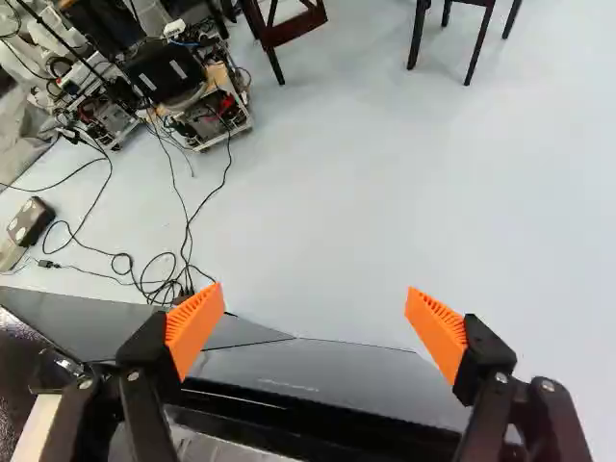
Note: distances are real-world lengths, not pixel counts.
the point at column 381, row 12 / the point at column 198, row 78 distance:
147.1 cm.
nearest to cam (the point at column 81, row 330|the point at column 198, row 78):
The point at column 81, row 330.
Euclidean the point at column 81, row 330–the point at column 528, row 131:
167.7 cm.
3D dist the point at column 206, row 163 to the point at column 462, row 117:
153.7 cm.
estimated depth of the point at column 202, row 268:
124.4 cm.
